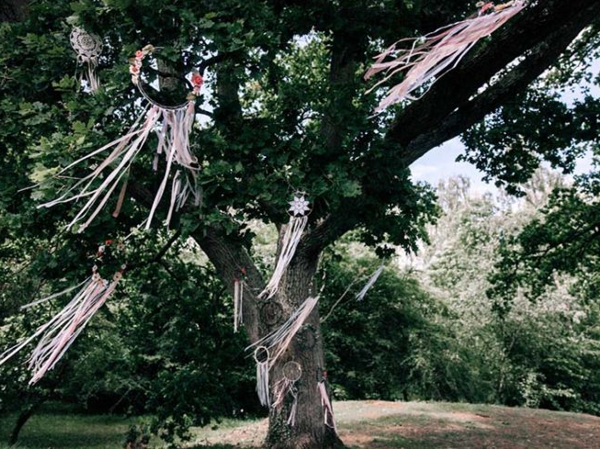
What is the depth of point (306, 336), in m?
6.832
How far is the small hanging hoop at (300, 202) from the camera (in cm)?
457.2
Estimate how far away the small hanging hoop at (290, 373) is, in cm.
661.7
